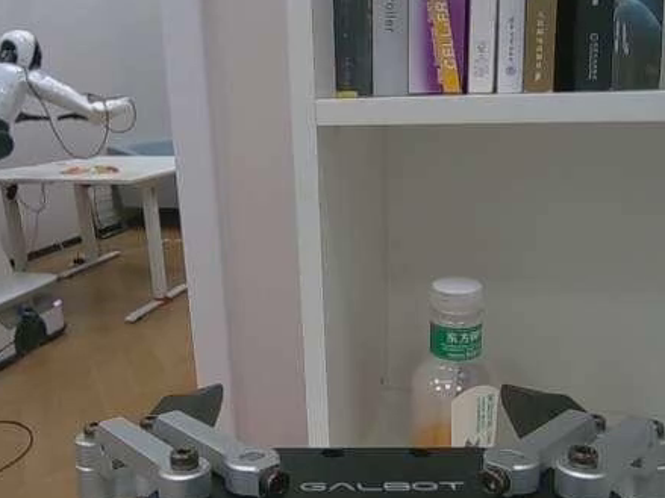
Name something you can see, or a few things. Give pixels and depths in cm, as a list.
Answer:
- small bottle (453, 371): 42.9 cm

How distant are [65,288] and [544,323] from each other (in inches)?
126.91

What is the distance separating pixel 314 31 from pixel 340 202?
12.6 centimetres

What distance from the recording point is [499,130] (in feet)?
1.883

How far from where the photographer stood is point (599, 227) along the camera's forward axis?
569mm

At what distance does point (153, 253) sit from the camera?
2.968m

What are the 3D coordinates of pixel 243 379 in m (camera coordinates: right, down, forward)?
(-0.110, 0.161, 0.733)

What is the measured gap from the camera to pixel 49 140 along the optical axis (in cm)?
388.2

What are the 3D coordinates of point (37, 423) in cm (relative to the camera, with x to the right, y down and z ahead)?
(-97.4, 57.5, 194.5)

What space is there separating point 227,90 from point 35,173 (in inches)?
109.40

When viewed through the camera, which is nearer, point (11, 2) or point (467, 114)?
point (467, 114)

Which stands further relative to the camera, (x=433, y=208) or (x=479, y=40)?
(x=433, y=208)

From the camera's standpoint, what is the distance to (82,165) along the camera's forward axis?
3227mm

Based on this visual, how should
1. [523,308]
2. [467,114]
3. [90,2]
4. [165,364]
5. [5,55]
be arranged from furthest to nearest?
[90,2] → [5,55] → [165,364] → [523,308] → [467,114]

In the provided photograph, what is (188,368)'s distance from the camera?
2.296 metres

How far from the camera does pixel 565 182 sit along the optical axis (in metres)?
0.568

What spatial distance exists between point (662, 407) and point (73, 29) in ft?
14.313

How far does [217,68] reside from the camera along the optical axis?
643mm
